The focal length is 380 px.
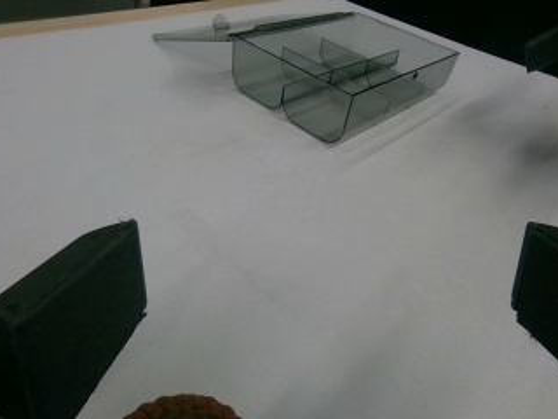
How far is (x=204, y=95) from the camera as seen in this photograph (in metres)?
0.32

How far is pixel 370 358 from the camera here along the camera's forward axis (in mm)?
170

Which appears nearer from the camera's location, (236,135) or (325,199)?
(325,199)

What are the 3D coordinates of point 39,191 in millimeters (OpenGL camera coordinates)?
(-137, 10, -221)

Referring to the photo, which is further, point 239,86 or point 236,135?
point 239,86

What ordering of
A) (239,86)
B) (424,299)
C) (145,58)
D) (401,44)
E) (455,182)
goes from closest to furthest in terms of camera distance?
(424,299), (455,182), (239,86), (145,58), (401,44)

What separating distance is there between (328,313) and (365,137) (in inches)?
6.76

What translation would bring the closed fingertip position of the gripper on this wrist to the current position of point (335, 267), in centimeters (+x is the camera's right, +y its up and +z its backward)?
(1.7, -2.4, -9.3)

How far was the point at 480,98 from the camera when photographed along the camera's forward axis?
1.298 feet

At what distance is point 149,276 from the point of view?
0.19 metres

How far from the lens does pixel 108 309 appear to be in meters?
0.08

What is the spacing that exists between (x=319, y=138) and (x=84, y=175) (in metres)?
0.17

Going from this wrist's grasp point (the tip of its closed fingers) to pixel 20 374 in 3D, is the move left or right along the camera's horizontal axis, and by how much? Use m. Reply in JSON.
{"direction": "left", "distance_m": 0.052}

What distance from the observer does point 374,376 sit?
16.4cm

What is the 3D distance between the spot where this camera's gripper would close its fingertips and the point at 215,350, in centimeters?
8.6

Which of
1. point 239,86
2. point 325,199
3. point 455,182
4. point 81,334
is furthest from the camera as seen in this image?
point 239,86

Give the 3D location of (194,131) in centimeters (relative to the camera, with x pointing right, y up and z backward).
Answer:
(-6.2, 5.7, -28.3)

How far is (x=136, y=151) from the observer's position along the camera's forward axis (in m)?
0.26

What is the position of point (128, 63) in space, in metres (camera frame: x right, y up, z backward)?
(-0.136, 0.132, -0.348)

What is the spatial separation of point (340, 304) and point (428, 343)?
0.04 m

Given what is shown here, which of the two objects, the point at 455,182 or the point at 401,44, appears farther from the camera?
the point at 401,44

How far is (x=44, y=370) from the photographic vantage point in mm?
60

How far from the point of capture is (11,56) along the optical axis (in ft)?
1.08

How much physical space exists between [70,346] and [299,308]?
131mm

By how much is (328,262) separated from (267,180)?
7.4cm

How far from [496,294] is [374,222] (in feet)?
0.26

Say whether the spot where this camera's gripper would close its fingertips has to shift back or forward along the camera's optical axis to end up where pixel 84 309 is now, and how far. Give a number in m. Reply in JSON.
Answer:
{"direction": "back", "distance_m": 0.044}
